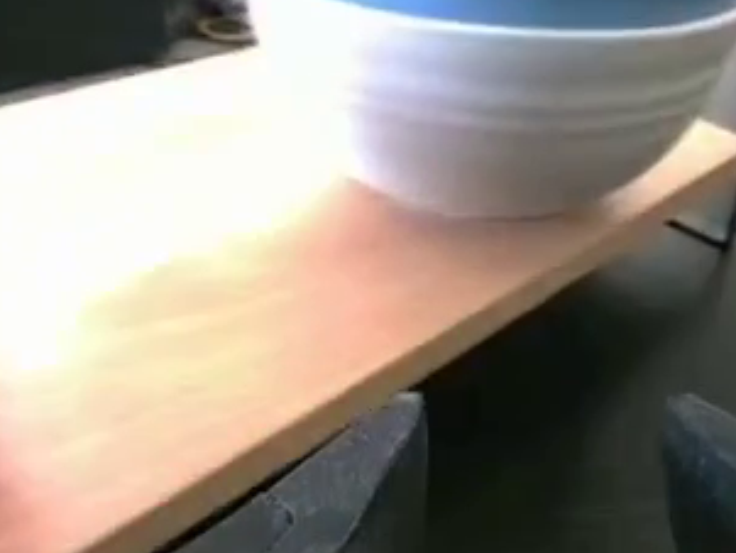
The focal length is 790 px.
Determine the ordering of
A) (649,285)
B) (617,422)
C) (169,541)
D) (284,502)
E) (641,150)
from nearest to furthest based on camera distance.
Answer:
(284,502) → (169,541) → (641,150) → (617,422) → (649,285)

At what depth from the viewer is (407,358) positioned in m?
0.202

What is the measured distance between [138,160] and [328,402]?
5.11 inches

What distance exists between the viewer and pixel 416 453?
0.312ft

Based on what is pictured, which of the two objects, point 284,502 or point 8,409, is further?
point 8,409

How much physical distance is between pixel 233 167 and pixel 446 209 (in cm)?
8.2

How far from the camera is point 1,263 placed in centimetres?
23.0

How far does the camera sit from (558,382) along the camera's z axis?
0.268 m

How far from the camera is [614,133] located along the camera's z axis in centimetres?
19.5

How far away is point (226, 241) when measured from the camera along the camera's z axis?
0.784 feet

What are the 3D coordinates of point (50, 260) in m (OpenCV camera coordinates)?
(-0.086, -0.004, 0.231)

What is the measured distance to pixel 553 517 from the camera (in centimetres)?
22.2

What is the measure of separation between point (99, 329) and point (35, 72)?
8.563 ft

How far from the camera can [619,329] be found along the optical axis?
29.1cm

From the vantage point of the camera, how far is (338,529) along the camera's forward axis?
0.069m

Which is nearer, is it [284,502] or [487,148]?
[284,502]

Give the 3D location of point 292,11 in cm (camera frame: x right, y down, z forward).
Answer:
(-1.8, -6.4, 19.7)

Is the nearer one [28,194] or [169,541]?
[169,541]

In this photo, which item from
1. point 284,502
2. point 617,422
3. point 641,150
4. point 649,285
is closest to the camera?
point 284,502

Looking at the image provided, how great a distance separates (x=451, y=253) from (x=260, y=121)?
107mm

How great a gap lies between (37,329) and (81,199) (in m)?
0.060

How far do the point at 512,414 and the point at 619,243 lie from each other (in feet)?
0.219

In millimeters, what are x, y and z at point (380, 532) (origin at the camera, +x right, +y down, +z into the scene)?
(1, 25, 79)
